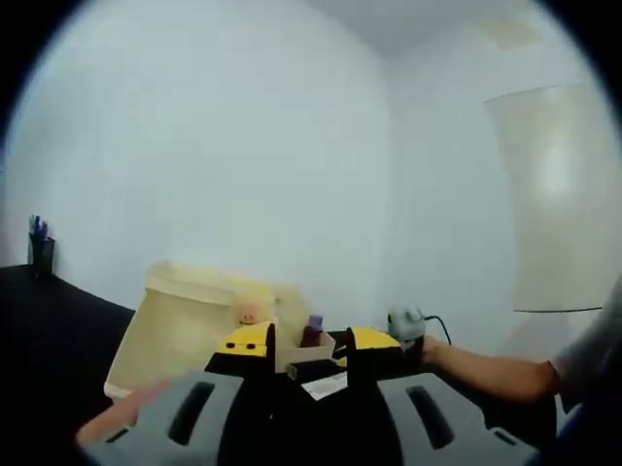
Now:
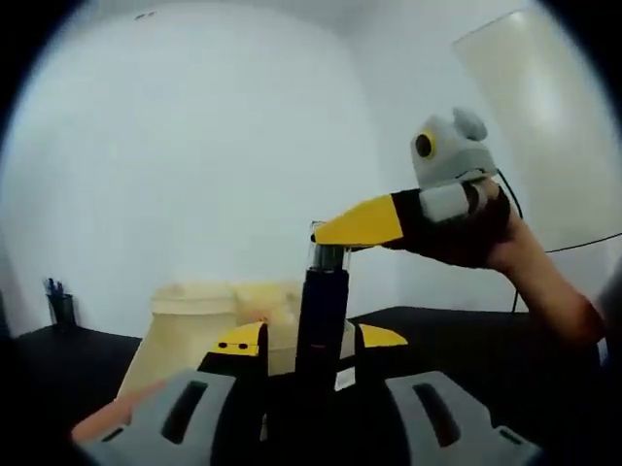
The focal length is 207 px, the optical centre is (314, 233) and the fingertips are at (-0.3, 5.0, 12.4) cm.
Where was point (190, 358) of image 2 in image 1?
[179, 340]
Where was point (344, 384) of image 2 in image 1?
[323, 393]
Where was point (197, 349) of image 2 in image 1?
[186, 333]
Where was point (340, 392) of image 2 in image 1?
[323, 400]
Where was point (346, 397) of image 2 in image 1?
[334, 401]
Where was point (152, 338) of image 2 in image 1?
[143, 313]
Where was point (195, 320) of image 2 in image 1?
[187, 304]
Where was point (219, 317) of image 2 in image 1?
[213, 307]
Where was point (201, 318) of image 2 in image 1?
[193, 303]
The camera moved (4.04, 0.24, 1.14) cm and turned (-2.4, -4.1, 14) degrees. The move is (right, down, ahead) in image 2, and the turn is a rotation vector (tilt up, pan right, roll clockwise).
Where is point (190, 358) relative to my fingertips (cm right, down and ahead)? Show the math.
Same point in image 1: (179, 340)
Lens distortion: too large to triangulate
Estimated depth ≈ 22.8 cm
Right of the camera ≈ -18.7 cm
Down from the camera ≈ 19.0 cm
Offset = (right, down, depth) − fingertips = (-18.7, 19.0, 22.8) − (-0.3, 5.0, 12.4) = (-18.4, 14.0, 10.4) cm
Between the fingers? no
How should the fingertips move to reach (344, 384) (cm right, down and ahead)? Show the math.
Same point in image 1: (323, 393)
Lens distortion: too large to triangulate
Estimated depth ≈ 24.0 cm
Right of the camera ≈ 4.4 cm
Down from the camera ≈ 22.1 cm
Offset = (right, down, depth) − fingertips = (4.4, 22.1, 24.0) − (-0.3, 5.0, 12.4) = (4.7, 17.1, 11.6) cm
Between the fingers? no
